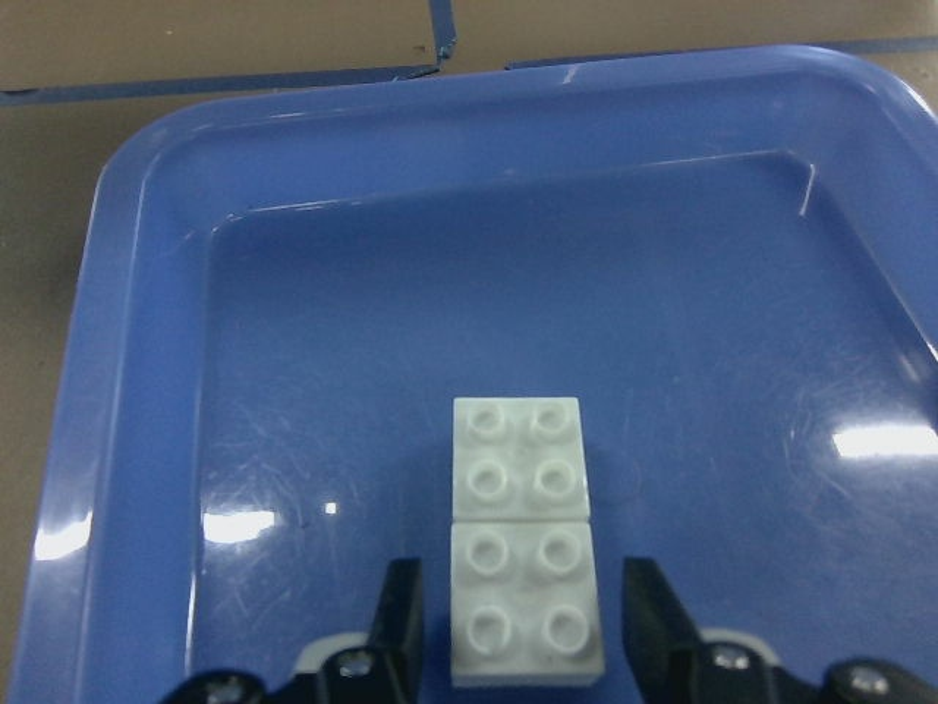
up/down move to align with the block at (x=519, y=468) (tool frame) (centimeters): 2.8 up
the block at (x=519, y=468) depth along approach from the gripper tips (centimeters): 1.0
